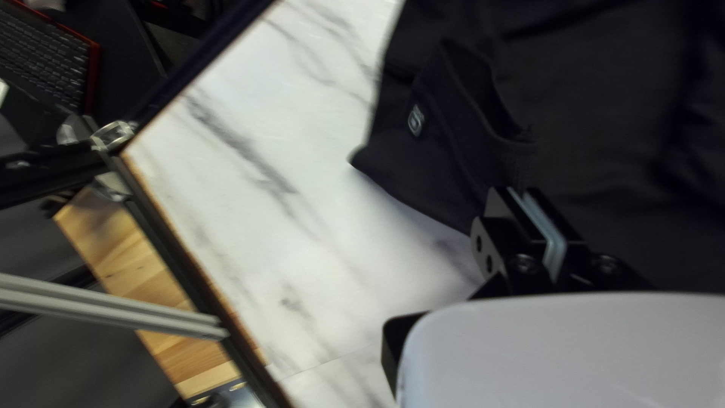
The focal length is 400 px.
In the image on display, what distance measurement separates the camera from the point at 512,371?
6.6cm

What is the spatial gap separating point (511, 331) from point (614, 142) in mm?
253

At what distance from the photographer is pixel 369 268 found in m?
0.370

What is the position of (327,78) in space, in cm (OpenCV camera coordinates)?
(-1.9, -10.5, 32.6)

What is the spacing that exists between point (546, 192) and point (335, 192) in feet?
0.561

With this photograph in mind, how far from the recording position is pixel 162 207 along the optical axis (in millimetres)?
429

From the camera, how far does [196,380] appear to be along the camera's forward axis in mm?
513

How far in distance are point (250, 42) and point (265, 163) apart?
105mm

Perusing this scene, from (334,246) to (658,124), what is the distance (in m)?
0.259

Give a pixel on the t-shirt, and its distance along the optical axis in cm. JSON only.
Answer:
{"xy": [604, 91], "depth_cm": 25.9}

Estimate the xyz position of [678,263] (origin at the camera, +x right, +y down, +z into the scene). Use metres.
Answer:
(0.226, 0.039, 0.274)

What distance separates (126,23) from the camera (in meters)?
0.597

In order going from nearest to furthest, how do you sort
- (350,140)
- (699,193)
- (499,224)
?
(499,224) → (699,193) → (350,140)

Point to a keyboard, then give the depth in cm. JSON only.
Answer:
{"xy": [53, 65], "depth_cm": 64.8}

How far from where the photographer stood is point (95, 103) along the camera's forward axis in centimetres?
66.2

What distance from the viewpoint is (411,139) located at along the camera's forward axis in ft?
0.962

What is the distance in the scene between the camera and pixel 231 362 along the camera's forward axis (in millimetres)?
451

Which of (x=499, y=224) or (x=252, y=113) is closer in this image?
(x=499, y=224)
